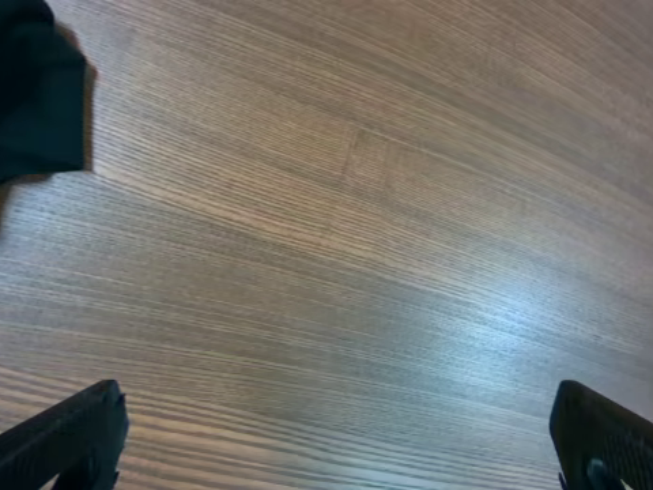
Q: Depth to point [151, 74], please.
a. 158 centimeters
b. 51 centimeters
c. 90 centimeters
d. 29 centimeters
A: d
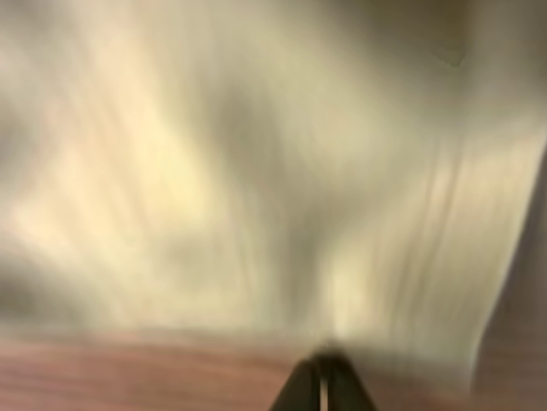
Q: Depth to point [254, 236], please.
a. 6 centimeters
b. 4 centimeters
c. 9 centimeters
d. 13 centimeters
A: c
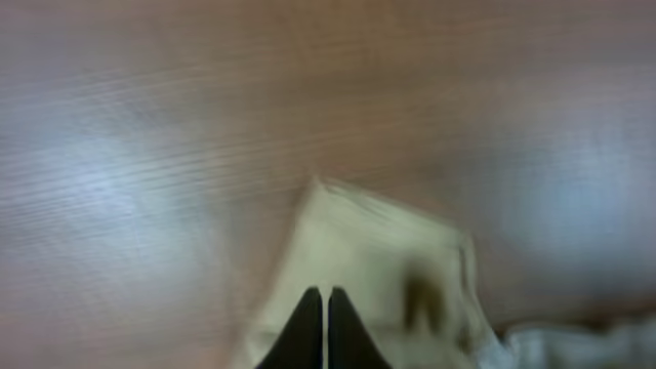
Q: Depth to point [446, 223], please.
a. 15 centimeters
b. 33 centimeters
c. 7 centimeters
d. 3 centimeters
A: a
